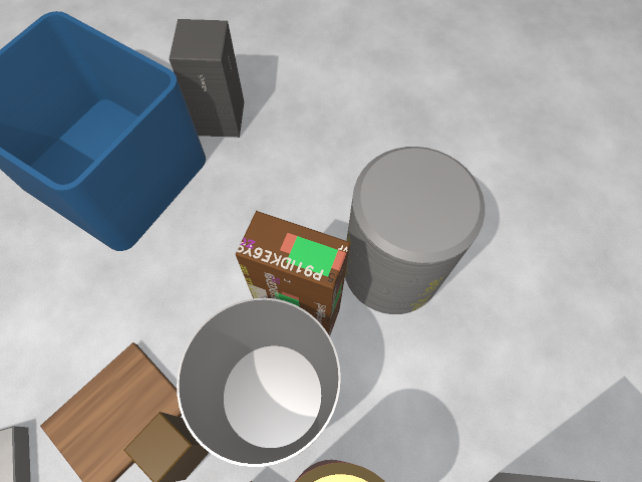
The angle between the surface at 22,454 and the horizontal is 90 deg.
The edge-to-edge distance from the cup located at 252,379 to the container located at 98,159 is 11.7 centimetres.
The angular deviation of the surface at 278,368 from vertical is 90 deg.
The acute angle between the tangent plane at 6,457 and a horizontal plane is 0 deg.
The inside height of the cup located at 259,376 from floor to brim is 8.3 centimetres.
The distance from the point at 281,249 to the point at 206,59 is 17.2 centimetres.
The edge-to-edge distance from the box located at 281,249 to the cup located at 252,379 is 0.5 centimetres.
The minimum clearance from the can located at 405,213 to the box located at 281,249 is 1.5 centimetres.
